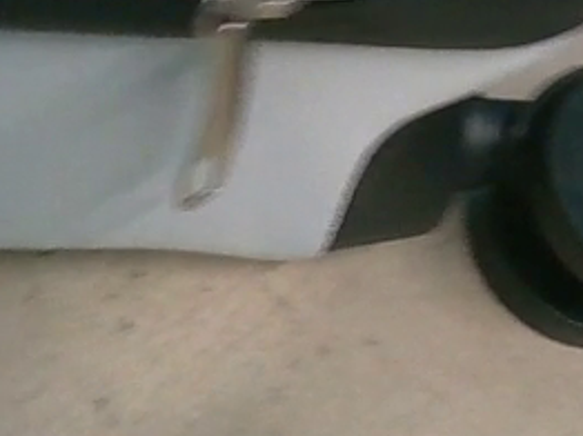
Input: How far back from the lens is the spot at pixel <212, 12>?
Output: That's 124 mm.
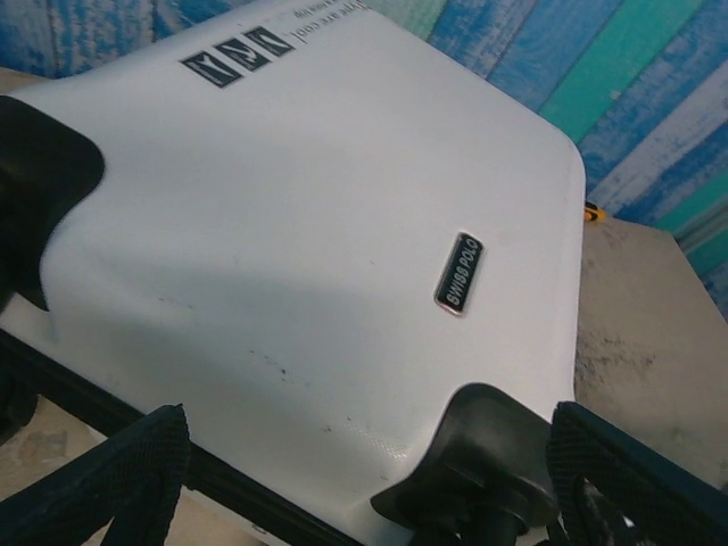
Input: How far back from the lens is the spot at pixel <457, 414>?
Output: That's 174 mm.
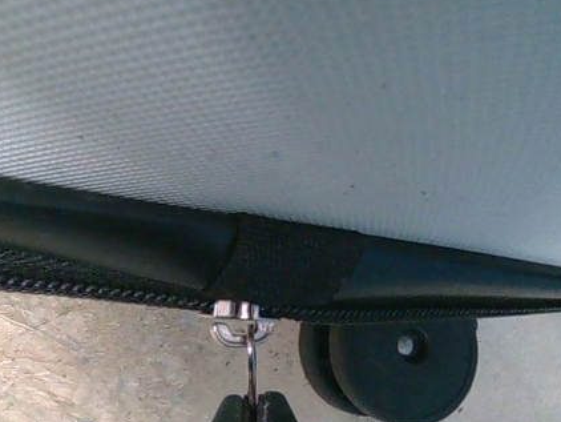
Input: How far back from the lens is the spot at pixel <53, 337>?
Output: That's 168 mm.
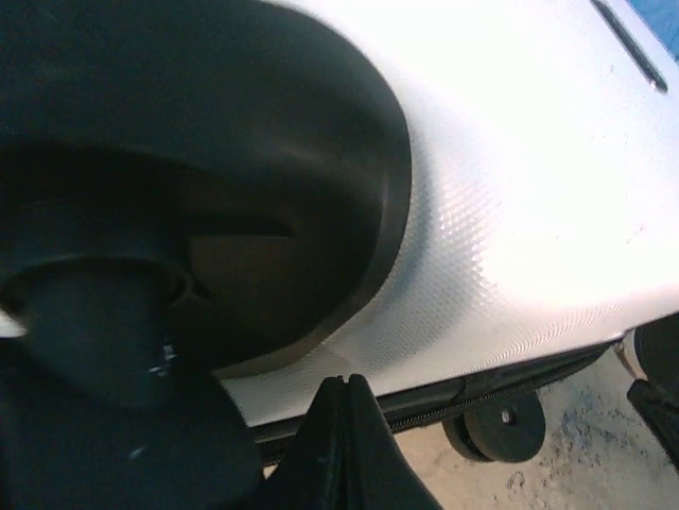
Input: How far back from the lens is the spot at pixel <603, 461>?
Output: That's 357 mm.
